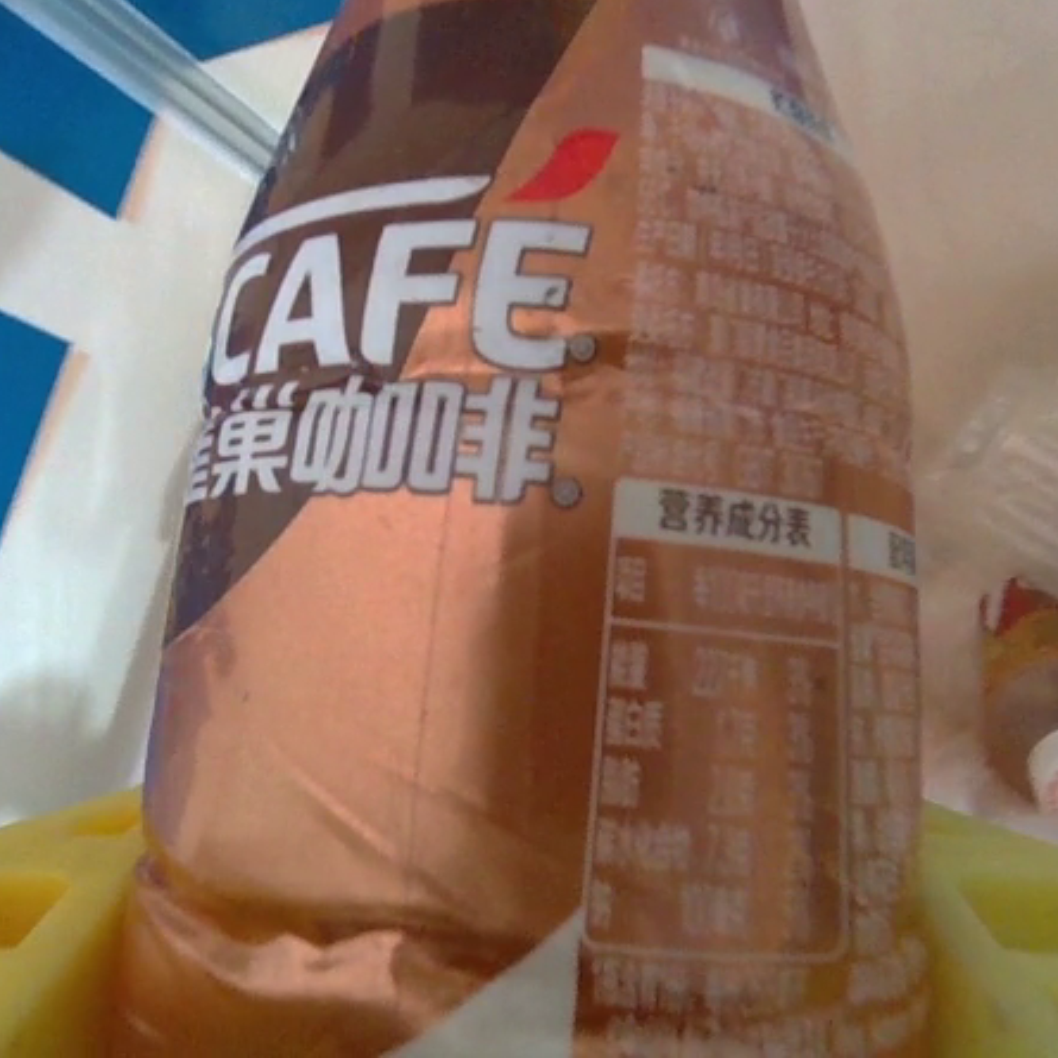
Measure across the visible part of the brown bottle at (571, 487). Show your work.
True span ~ 5.7 cm
Opposite edges: (189, 487), (911, 487)
Span in pixels = 911 - 189 = 722 px
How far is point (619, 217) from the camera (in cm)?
6.5
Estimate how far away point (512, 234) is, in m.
0.065
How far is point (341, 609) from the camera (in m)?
0.061
